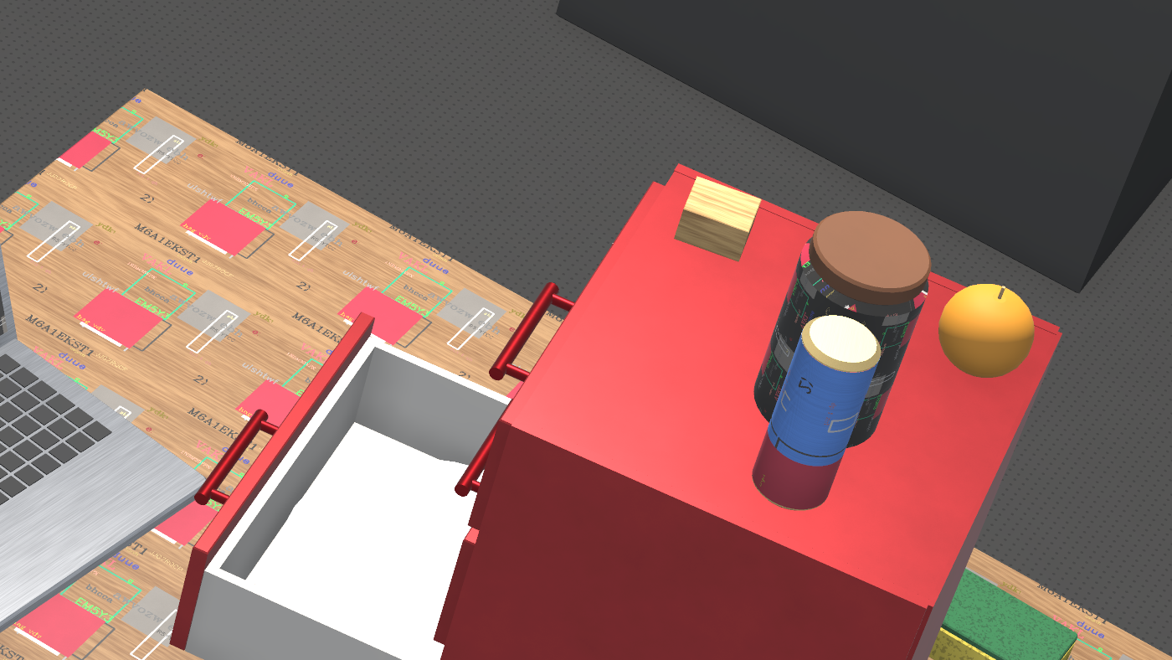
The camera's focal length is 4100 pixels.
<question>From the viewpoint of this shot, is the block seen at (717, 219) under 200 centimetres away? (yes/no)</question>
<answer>No.</answer>
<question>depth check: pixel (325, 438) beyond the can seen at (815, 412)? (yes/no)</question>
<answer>Yes.</answer>
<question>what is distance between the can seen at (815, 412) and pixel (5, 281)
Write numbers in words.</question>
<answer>Seventy-eight centimetres.</answer>
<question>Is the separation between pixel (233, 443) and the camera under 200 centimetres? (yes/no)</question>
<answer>No.</answer>
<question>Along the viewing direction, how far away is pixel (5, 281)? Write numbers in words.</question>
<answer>Three hundred fifteen centimetres.</answer>
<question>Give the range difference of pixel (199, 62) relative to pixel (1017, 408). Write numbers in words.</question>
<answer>One hundred seventy-four centimetres.</answer>
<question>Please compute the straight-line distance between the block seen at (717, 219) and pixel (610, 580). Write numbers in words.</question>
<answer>Twenty-nine centimetres.</answer>
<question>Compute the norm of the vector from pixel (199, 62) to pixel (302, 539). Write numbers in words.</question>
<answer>One hundred sixty-two centimetres.</answer>
